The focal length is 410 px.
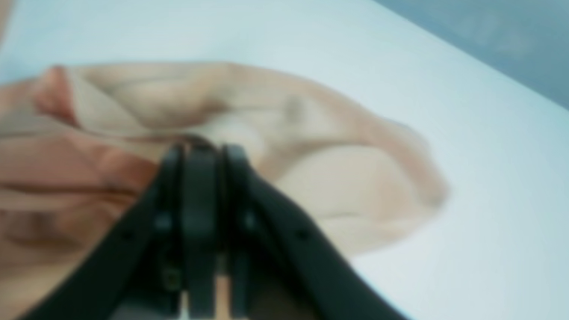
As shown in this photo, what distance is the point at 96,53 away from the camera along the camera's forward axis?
311 millimetres

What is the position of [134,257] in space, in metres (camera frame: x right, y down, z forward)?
(-0.028, 0.018, 0.072)

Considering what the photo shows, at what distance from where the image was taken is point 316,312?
2.50 inches

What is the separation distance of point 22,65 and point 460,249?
14.05 inches

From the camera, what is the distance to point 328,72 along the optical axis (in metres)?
0.386

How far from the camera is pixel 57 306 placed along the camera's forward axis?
58mm

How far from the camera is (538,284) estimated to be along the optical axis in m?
0.340

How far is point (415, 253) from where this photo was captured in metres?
0.315

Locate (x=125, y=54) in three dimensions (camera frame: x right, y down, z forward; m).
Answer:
(-0.128, -0.085, 0.320)

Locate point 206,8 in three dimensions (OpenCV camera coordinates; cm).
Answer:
(-7.2, -13.6, 37.7)

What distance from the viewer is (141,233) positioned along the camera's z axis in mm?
78

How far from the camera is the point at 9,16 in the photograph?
29.8cm

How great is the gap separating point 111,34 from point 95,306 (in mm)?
314

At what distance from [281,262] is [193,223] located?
0.023 meters

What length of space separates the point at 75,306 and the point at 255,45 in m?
0.338

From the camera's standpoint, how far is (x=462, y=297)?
0.310 m
